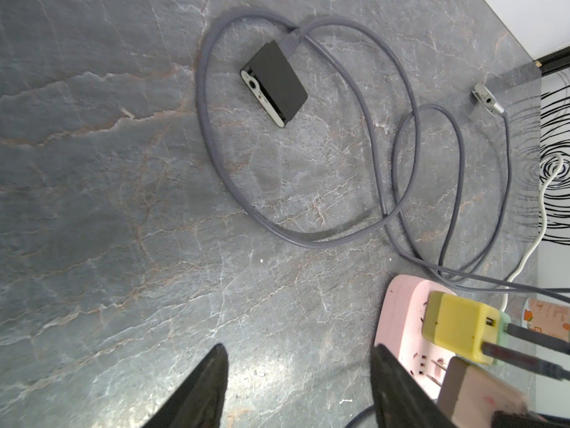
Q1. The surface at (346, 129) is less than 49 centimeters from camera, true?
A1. yep

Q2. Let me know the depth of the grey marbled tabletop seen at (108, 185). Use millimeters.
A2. Depth: 125 millimeters.

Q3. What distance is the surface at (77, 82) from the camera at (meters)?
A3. Depth: 0.119 meters.

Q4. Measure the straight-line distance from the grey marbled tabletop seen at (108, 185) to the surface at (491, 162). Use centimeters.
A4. Just about 46.5 centimeters.

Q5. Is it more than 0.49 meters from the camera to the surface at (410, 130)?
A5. nope

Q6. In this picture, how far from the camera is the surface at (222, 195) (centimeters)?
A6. Approximately 15.1 centimeters.

